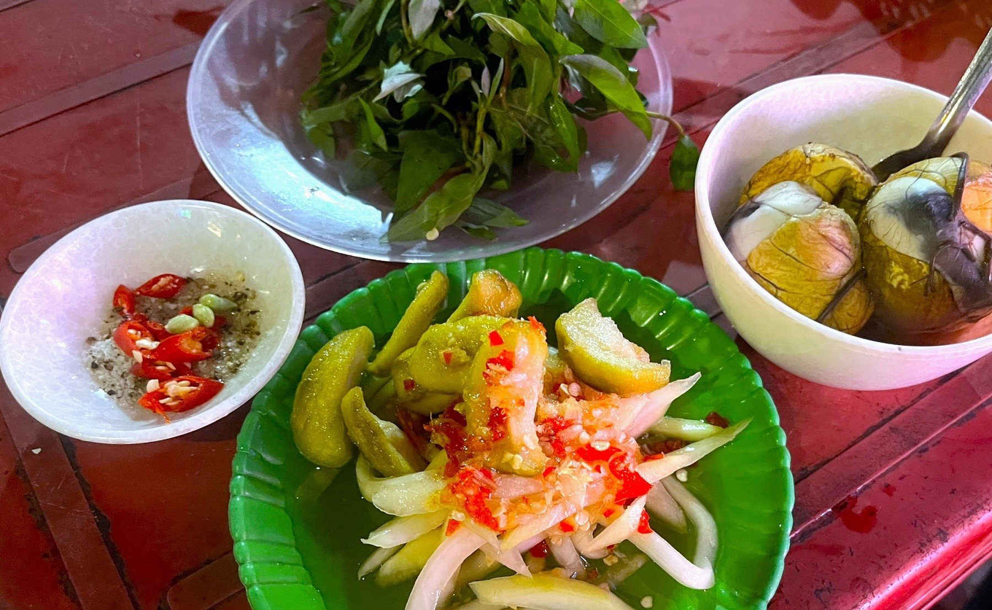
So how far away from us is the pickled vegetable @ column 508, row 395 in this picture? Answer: Looks like 25 cm.
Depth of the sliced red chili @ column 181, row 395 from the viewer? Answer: Maybe 29 cm.
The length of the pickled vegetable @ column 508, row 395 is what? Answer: It's 5 cm long.
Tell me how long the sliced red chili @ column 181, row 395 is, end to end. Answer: I make the sliced red chili @ column 181, row 395 about 3 cm.
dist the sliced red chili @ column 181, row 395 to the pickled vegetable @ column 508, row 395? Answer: Around 12 cm.
